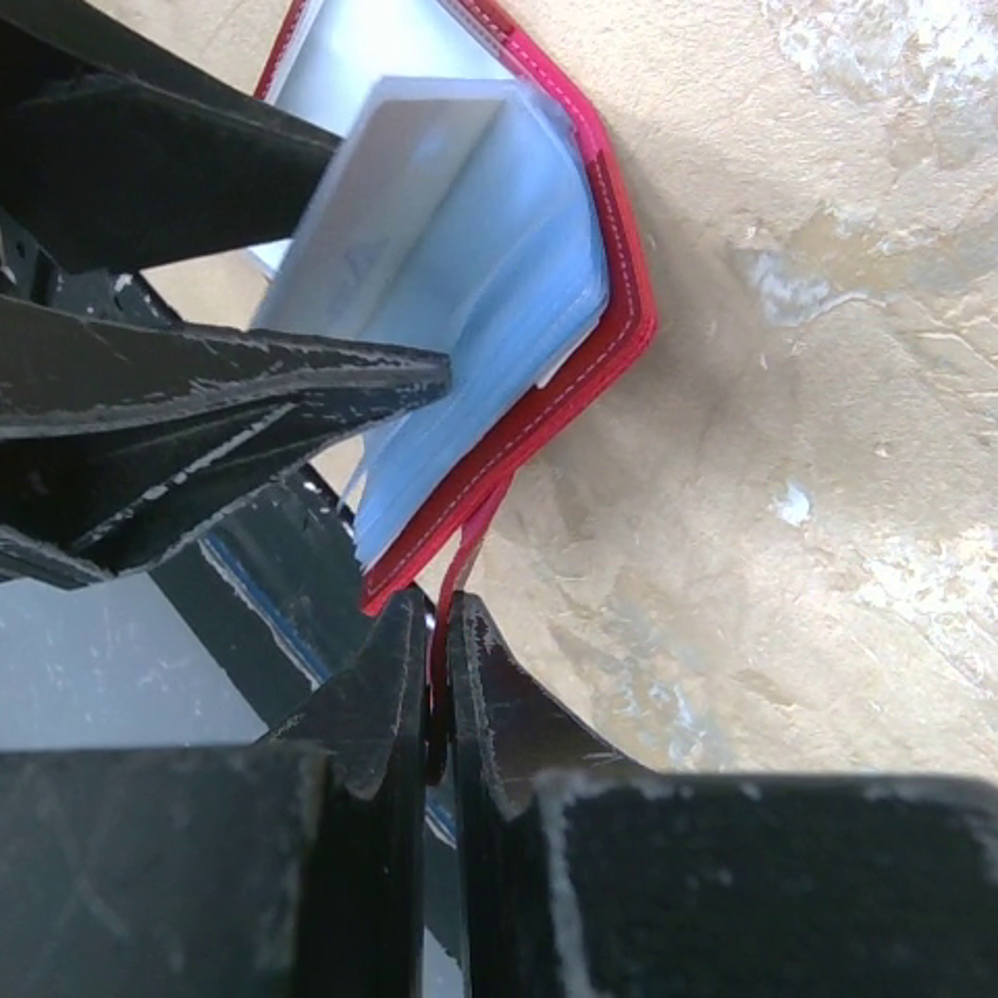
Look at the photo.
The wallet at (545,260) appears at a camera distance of 0.157 m.
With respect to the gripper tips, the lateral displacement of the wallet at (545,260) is 0.020 m to the right.
